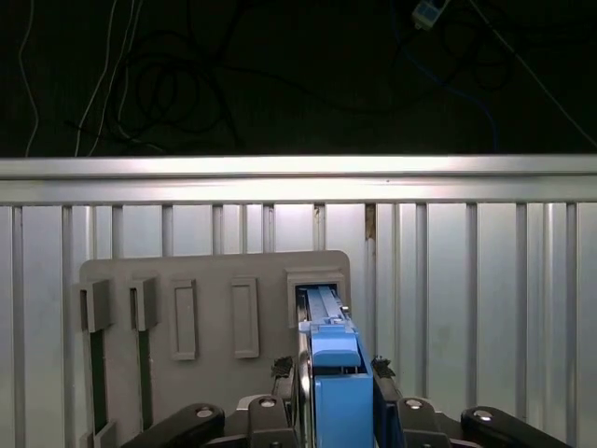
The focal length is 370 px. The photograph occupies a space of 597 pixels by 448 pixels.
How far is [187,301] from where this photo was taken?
27.3cm

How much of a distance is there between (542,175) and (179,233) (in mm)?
290

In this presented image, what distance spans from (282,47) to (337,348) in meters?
1.149

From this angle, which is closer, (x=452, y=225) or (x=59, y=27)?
(x=452, y=225)

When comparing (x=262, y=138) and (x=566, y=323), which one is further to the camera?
(x=262, y=138)

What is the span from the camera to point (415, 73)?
1119 millimetres

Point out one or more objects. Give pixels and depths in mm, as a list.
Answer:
- disk [328,322]: 155 mm

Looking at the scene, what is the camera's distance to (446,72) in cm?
112.0

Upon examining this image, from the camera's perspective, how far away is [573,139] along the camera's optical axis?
1.126 meters

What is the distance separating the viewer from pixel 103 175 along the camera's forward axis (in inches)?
11.32

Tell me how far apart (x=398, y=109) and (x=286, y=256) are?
38.45 inches

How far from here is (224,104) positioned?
1.122 m

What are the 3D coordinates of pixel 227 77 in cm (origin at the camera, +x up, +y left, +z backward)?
(46.1, 21.7, -111.9)

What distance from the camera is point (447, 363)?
291mm

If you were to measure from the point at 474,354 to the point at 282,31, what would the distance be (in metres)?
1.093

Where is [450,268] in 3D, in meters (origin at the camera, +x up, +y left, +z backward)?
(-0.031, -0.120, -0.291)

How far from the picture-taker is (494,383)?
29.1 centimetres
